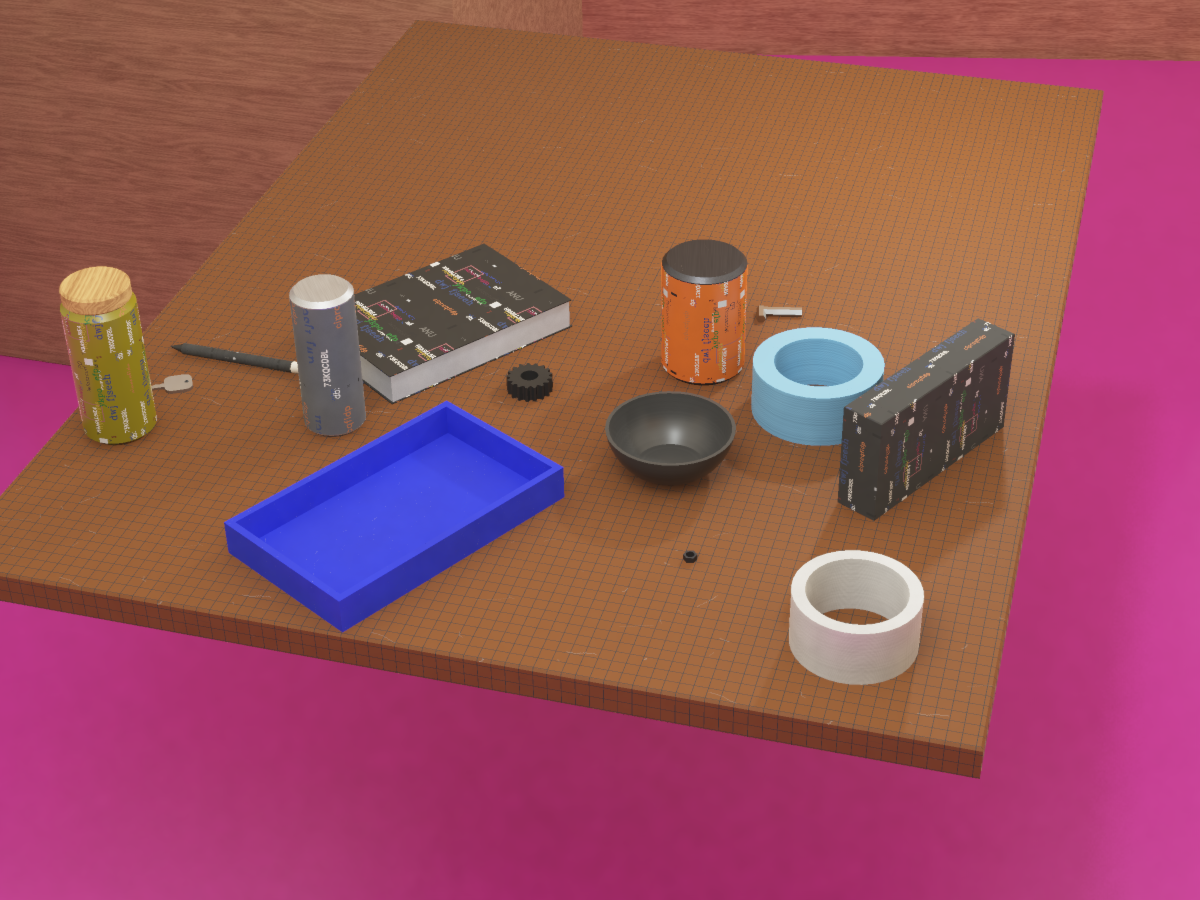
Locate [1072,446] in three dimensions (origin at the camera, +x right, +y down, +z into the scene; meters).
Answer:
(0.654, -0.005, 2.797)

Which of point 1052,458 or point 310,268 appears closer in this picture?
point 310,268

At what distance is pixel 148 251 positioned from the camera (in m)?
2.835

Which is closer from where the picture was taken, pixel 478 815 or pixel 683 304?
pixel 683 304

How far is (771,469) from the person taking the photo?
1.679m

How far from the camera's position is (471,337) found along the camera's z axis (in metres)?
1.799

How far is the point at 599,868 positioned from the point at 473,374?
0.645 meters

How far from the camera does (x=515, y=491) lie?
1.608 metres

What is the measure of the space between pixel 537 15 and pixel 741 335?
1202 millimetres

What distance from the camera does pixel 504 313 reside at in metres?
1.831

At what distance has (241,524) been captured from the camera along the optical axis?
62.47 inches

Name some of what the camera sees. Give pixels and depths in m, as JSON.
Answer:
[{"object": "hex key", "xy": [777, 312], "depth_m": 1.871}]

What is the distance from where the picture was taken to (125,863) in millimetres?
2188

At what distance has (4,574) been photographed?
5.186 feet

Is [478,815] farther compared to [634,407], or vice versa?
[478,815]

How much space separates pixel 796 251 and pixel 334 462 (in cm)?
56.3

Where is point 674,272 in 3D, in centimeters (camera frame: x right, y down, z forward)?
(6.4, -15.2, 173.0)

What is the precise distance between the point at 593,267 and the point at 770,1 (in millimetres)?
1993
